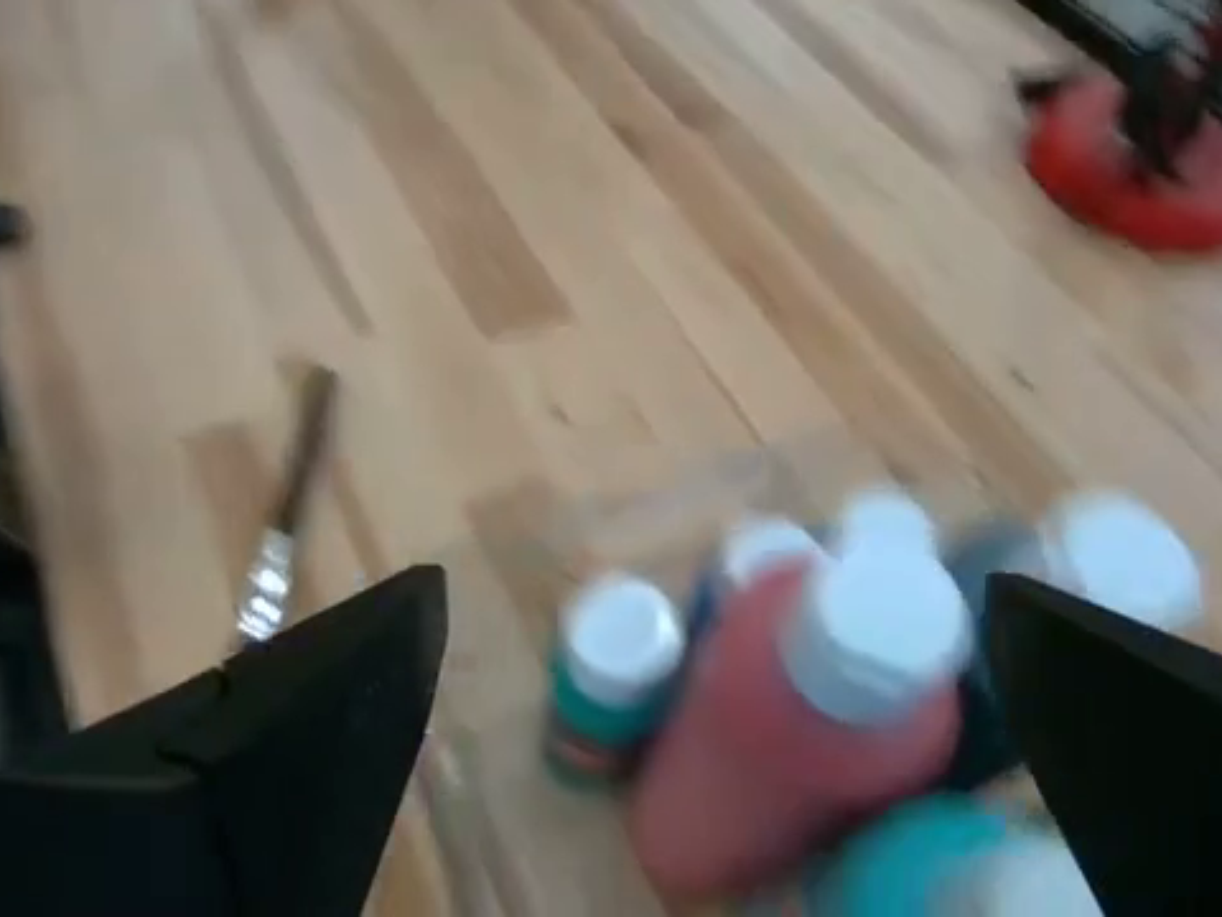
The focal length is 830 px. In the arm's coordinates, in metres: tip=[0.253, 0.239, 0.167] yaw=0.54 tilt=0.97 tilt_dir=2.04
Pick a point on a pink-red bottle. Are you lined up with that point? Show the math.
Pink-red bottle: at (805, 701)
Going straight down, the gripper lands at: (607, 854)
Gap right in the picture ≈ 0.024 m
Gap up in the picture ≈ 0.002 m
Picture right, in the arm's axes = (cos(yaw), sin(yaw)) = (cos(0.54), sin(0.54)) = (0.858, 0.514)
Picture up, in the arm's axes = (-sin(yaw), cos(yaw)) = (-0.514, 0.858)
Move = gap right · picture right + gap up · picture up = 0.024 · (0.858, 0.514) + 0.002 · (-0.514, 0.858) = (0.020, 0.014) m
New position = tip + move = (0.253, 0.239) + (0.020, 0.014) = (0.273, 0.253) m
Distance to move = √(0.020² + 0.014²) = 0.024 m
Lined up (within 0.02 m)? 0.024 ≥ 0.02, so no
